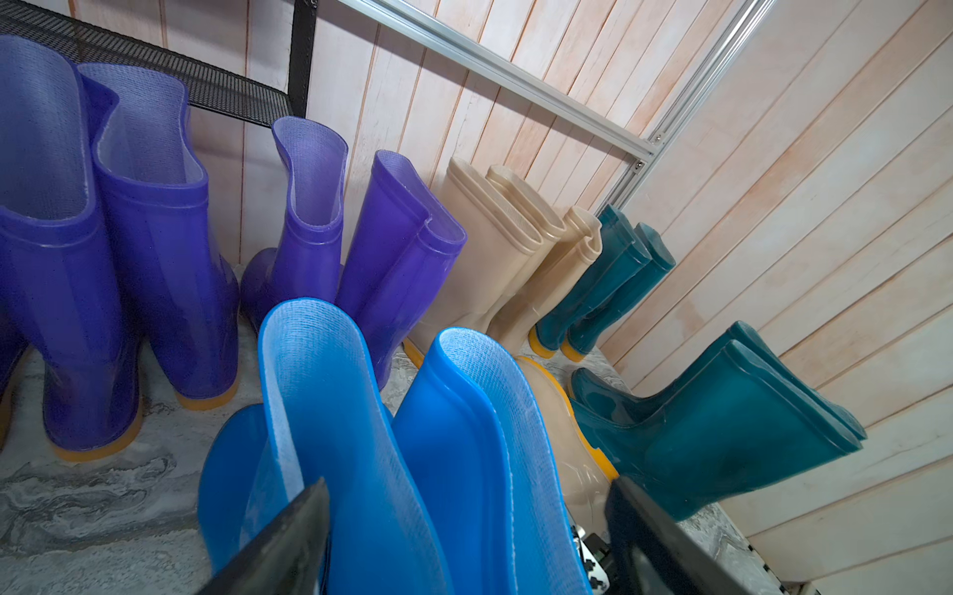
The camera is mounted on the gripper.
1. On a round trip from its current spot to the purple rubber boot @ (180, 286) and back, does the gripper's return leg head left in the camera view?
no
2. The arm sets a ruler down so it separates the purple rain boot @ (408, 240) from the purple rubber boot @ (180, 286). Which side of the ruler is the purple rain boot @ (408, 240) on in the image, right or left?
right
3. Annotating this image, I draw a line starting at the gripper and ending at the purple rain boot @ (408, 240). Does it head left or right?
left
